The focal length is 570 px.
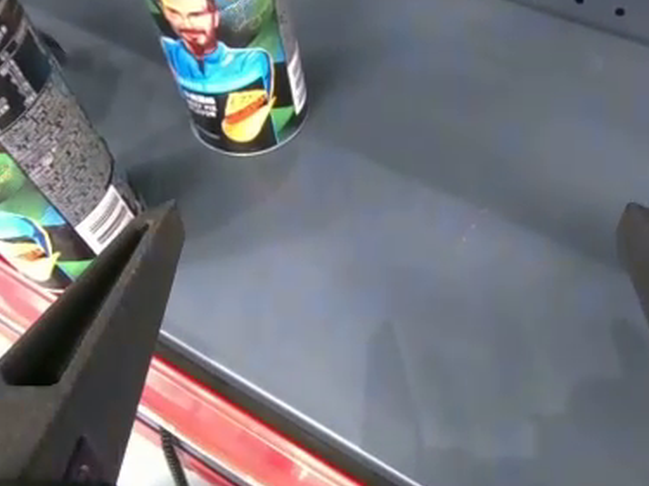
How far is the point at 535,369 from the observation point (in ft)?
0.717

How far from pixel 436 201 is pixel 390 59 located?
0.103m

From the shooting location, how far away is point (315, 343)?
231 mm

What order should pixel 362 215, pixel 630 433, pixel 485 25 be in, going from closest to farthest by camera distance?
pixel 630 433
pixel 362 215
pixel 485 25

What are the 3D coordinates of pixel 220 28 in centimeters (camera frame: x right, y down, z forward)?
(-4.2, -8.6, 22.8)

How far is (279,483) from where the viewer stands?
20.7 centimetres

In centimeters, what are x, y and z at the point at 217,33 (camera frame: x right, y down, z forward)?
(-4.3, -8.5, 23.0)

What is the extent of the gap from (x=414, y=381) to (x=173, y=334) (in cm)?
10.1

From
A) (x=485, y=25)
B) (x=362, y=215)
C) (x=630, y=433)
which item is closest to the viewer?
(x=630, y=433)

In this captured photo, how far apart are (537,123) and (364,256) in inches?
4.75

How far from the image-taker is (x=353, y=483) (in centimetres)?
20.4

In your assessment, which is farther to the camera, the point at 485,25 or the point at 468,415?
the point at 485,25

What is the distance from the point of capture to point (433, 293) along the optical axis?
239mm

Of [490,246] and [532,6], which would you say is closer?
[490,246]

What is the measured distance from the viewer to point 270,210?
0.883 feet

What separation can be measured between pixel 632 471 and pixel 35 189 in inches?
9.20

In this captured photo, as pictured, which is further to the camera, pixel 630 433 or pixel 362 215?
pixel 362 215

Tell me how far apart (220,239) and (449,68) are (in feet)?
0.528

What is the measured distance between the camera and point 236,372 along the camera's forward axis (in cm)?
22.7

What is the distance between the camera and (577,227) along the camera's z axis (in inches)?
9.93

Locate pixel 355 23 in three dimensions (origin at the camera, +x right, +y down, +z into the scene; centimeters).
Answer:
(1.9, -13.2, 33.9)

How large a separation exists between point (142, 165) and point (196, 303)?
0.295 feet

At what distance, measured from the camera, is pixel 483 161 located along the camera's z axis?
0.907ft
